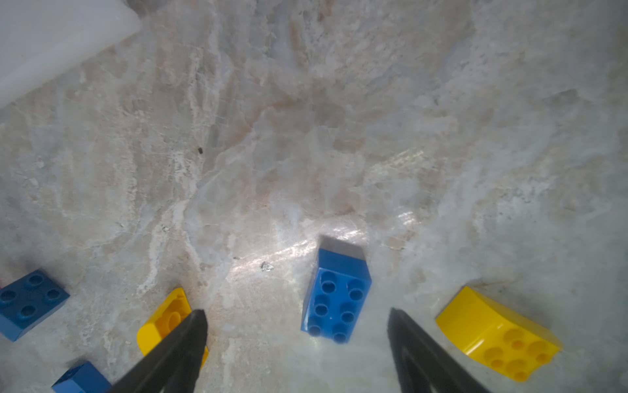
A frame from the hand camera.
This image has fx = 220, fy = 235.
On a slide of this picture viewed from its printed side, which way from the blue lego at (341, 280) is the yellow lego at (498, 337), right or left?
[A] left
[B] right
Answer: B
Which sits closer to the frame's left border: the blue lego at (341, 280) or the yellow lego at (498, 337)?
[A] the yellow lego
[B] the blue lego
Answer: B
